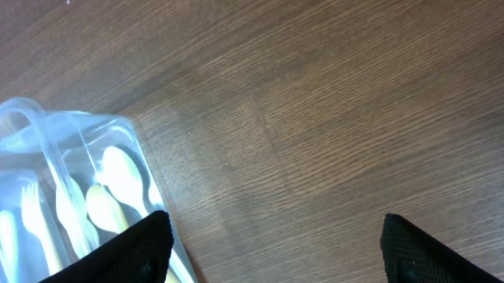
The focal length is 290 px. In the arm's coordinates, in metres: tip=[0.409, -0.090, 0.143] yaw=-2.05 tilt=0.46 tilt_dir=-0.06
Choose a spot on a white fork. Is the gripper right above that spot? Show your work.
White fork: at (32, 218)
Spot straight below the gripper: (312, 158)
Offset right in the image: about -0.302 m
Offset up in the image: about -0.079 m
Image right, in the arm's axes = (cos(yaw), sin(yaw)) = (cos(-2.05), sin(-2.05)) = (-0.461, -0.887)
Image up, in the arm's axes = (-sin(yaw), cos(yaw)) = (0.887, -0.461)
Move = offset right * image right + offset up * image up = -0.302 * (-0.461, -0.887) + (-0.079) * (0.887, -0.461) = (0.069, 0.304) m
New position = tip + move = (0.409, -0.090) + (0.069, 0.304) = (0.478, 0.214) m
Distance to move = sqrt(0.069^2 + 0.304^2) = 0.312 m
Lined up (within 0.02 m)? 0.312 >= 0.02, so no
